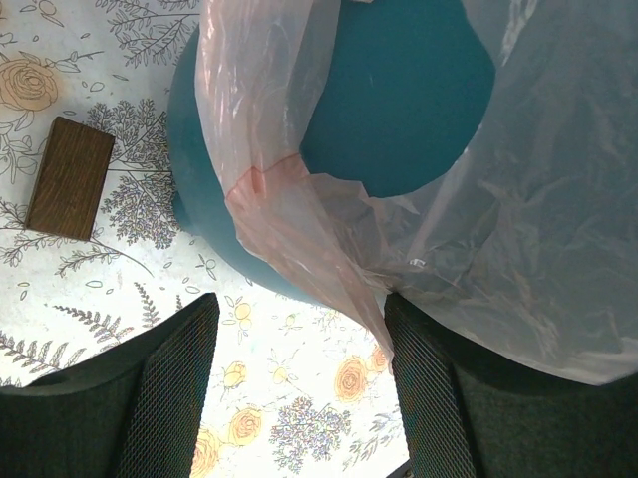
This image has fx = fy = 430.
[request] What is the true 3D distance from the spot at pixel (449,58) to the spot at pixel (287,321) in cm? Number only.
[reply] 23.5
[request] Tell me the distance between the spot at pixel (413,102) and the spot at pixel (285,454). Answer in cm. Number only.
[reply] 28.3
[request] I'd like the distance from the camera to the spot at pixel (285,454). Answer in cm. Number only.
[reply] 32.3
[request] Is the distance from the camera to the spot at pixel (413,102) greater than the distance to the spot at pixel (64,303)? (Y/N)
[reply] N
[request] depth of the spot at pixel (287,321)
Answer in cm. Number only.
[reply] 32.5
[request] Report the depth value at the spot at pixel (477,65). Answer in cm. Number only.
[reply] 13.2
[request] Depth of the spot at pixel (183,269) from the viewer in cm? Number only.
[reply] 27.2
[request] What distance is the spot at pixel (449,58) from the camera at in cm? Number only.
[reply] 13.3
